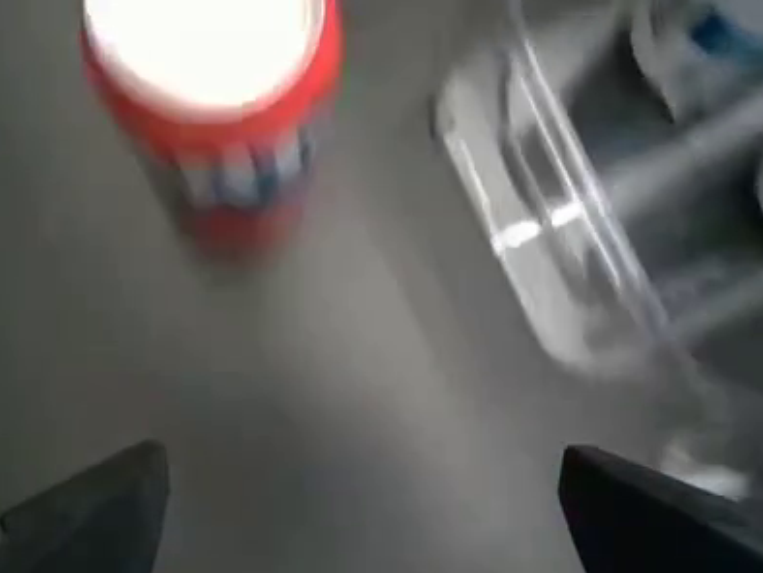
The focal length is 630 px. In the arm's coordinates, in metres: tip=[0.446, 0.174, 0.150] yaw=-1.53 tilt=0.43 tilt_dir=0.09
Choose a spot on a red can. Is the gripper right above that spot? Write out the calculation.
Red can: pixel (215, 68)
Where the gripper would land: (338, 422)
Gap right in the picture ≈ -0.032 m
Gap up in the picture ≈ 0.084 m
Picture right, in the arm's axes = (cos(yaw), sin(yaw)) = (cos(-1.53), sin(-1.53)) = (0.041, -0.999)
Picture up, in the arm's axes = (-sin(yaw), cos(yaw)) = (0.999, 0.041)
Move = gap right × picture right + gap up × picture up = -0.032 × (0.041, -0.999) + 0.084 × (0.999, 0.041) = (0.083, 0.035) m
Target = tip + move = (0.446, 0.174) + (0.083, 0.035) = (0.529, 0.209) m
Distance to move = √(0.083² + 0.035²) = 0.090 m
Lined up (within 0.02 m)? 0.090 ≥ 0.02, so no
